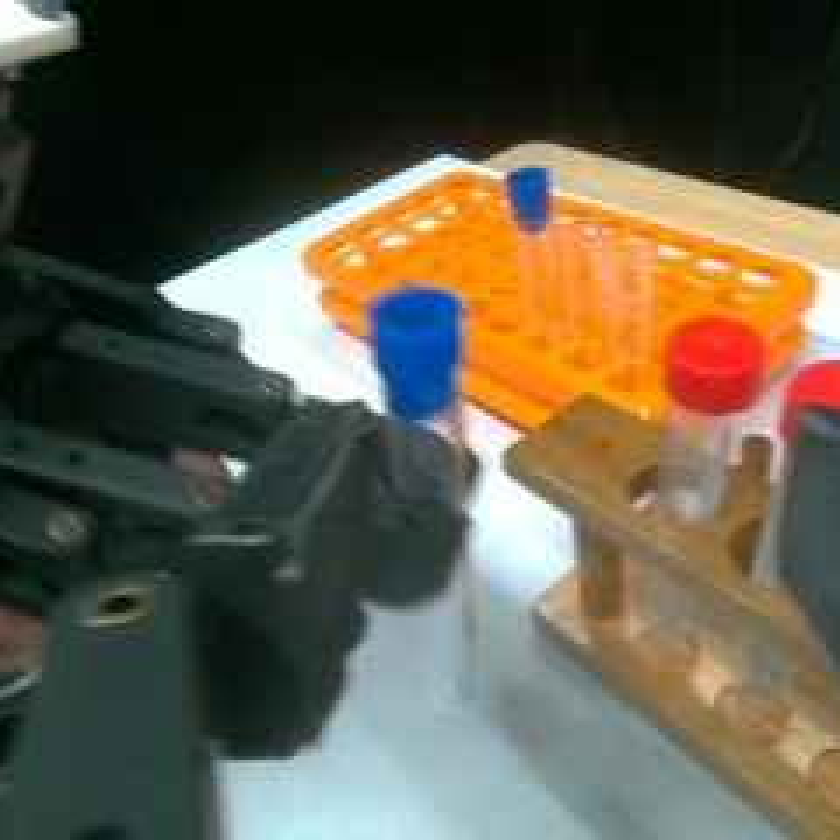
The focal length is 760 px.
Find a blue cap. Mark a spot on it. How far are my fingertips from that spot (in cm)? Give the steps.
Where the fingertips would meet: pixel (563, 463), depth ≈ 11.2 cm
Blue cap: pixel (418, 309), depth ≈ 13.0 cm
Forward = object depth − fingertip depth = 13.0 − 11.2 = 1.8 cm
Right of the fingertips ≈ -2.3 cm
Down from the fingertips ≈ -2.5 cm
Distance = √(forward² + right² + down²) = √(1.8² + (-2.3)² + (-2.5)²) = 3.8 cm
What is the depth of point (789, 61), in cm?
138.9
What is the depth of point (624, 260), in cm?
25.7
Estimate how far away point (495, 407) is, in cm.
33.9
